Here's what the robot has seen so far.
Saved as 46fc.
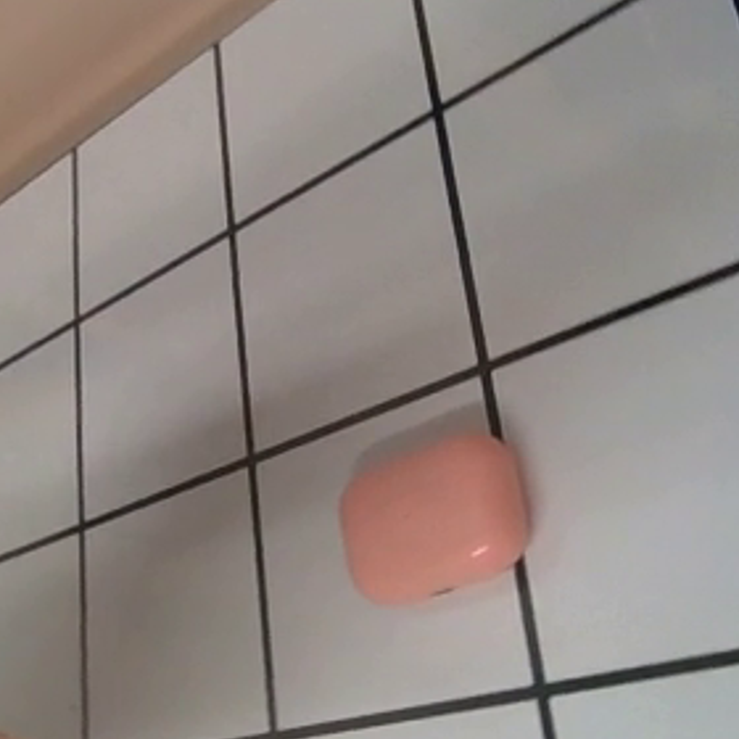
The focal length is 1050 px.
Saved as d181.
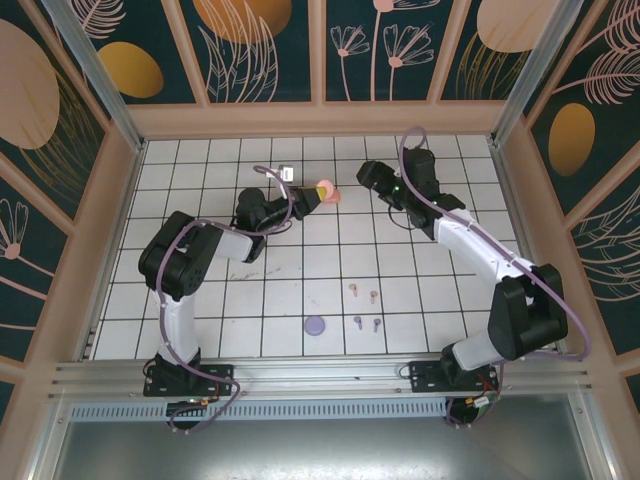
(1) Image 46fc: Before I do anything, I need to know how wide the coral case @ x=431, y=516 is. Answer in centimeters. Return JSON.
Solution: {"answer_cm": 6.0}
